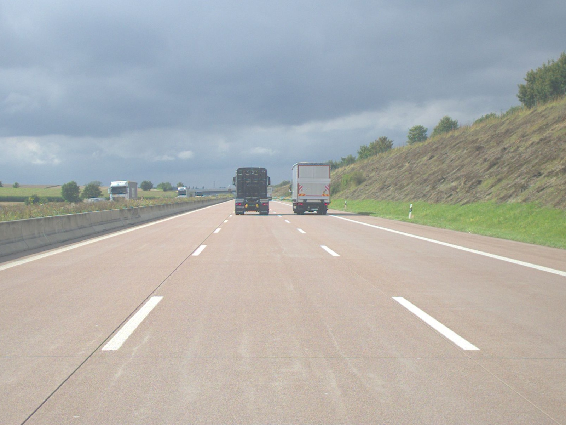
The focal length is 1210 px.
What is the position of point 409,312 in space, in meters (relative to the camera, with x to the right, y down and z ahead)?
(1.62, 1.28, 15.52)

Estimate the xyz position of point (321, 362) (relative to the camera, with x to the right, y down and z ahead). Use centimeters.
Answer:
(35, 135, 1100)

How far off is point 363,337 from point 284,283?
7485mm

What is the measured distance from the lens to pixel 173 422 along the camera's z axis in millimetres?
8068

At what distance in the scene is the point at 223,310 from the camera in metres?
15.7

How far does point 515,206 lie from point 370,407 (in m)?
57.5

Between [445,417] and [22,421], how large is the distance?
9.47 ft

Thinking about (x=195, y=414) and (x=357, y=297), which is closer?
(x=195, y=414)

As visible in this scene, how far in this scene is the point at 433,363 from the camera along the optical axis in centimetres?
1104

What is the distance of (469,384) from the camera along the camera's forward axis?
980 cm

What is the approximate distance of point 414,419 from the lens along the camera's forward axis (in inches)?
323

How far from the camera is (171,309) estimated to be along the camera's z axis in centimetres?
1581

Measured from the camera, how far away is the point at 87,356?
1129cm

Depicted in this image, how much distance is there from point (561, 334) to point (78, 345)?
5.27 m

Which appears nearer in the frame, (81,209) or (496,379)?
(496,379)

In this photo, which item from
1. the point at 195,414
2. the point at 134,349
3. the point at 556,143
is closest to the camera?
the point at 195,414

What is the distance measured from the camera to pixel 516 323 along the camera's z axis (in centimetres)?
1435

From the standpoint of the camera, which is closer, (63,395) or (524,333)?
(63,395)

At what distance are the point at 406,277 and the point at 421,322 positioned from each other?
7674 mm

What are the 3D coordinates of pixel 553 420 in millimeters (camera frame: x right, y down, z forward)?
(1846, 1410, 8314)

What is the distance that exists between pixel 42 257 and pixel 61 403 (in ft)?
64.2

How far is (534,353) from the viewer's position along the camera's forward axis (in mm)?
11782

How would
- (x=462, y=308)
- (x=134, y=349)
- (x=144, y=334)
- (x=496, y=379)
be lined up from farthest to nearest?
(x=462, y=308) → (x=144, y=334) → (x=134, y=349) → (x=496, y=379)
